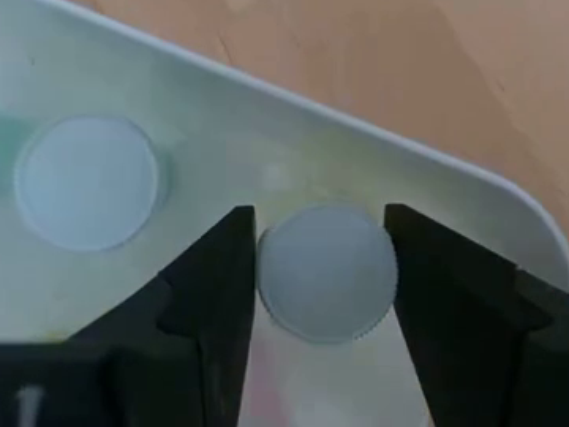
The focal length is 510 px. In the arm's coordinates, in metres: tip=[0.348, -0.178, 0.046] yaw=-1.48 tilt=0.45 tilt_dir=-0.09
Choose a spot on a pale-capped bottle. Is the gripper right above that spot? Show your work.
Pale-capped bottle: at (323, 274)
Going straight down, the gripper lands at: (323, 231)
Offset right in the image: about -0.004 m
Offset up in the image: about -0.007 m
Image right, in the arm's axes = (cos(yaw), sin(yaw)) = (cos(-1.48), sin(-1.48)) = (0.091, -0.996)
Image up, in the arm's axes = (-sin(yaw), cos(yaw)) = (0.996, 0.091)
Move = offset right * image right + offset up * image up = -0.004 * (0.091, -0.996) + (-0.007) * (0.996, 0.091) = (-0.007, 0.003) m
New position = tip + move = (0.348, -0.178) + (-0.007, 0.003) = (0.341, -0.175) m
Length of the move = sqrt((-0.007)^2 + 0.003^2) = 0.008 m
Lined up (within 0.02 m)? 0.008 < 0.02, so yes
